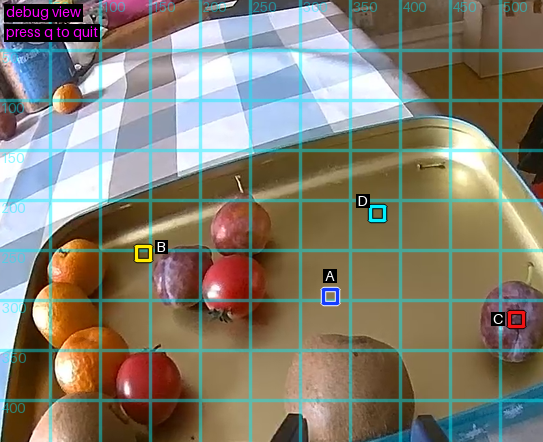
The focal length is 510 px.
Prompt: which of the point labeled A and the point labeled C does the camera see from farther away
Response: the point labeled A

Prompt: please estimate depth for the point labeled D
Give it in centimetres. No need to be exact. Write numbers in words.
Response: thirty-two centimetres

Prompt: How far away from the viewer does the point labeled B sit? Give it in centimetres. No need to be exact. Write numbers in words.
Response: thirty-five centimetres

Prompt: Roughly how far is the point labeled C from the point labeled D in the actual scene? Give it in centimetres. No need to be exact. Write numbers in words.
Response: thirteen centimetres

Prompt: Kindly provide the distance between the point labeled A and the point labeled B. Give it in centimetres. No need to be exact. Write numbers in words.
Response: fourteen centimetres

